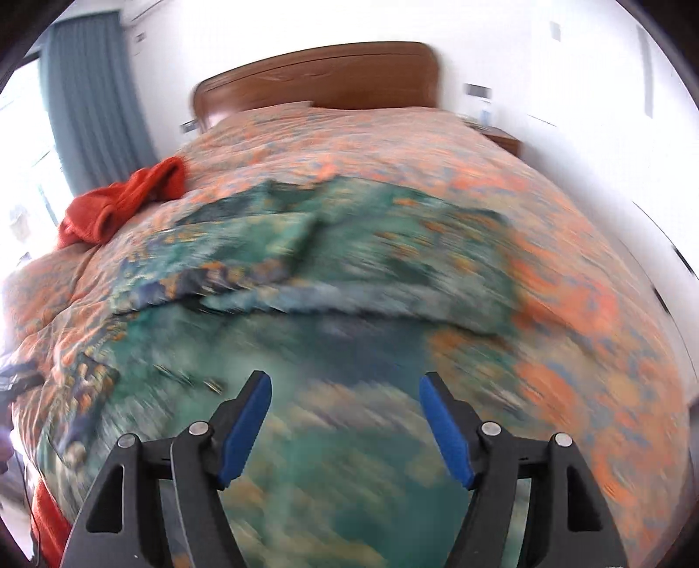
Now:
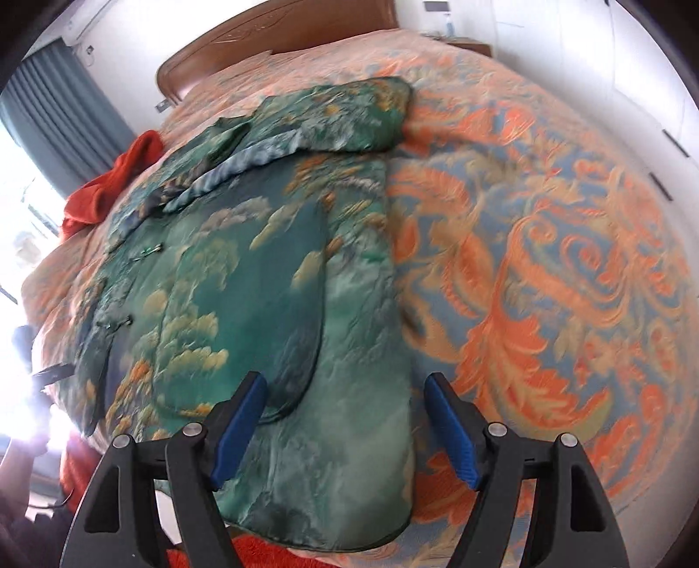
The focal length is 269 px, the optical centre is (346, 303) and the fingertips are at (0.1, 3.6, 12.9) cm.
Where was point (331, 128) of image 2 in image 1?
[473, 296]
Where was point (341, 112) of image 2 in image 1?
[477, 274]
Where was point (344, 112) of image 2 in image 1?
[481, 276]
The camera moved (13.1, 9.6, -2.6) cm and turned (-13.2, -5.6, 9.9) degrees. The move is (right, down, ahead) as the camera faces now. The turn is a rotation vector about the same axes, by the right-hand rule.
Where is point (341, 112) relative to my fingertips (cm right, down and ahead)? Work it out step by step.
Same point in image 1: (477, 274)
Lens distortion: too large to triangulate
Estimated depth ≈ 21.6 cm
Right of the camera ≈ -0.4 cm
Down from the camera ≈ -18.8 cm
Offset = (right, down, depth) - fingertips = (-0.4, -18.8, 21.6) - (0.1, 3.6, 12.9) = (-0.5, -22.4, 8.7) cm
Would the fingertips close on that exact spot? no
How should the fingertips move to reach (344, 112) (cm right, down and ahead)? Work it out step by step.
Same point in image 1: (481, 276)
Lens distortion: too large to triangulate
Estimated depth ≈ 21.5 cm
Right of the camera ≈ -0.1 cm
Down from the camera ≈ -18.7 cm
Offset = (right, down, depth) - fingertips = (-0.1, -18.7, 21.5) - (0.1, 3.6, 12.9) = (-0.2, -22.3, 8.6) cm
Would the fingertips close on that exact spot? no
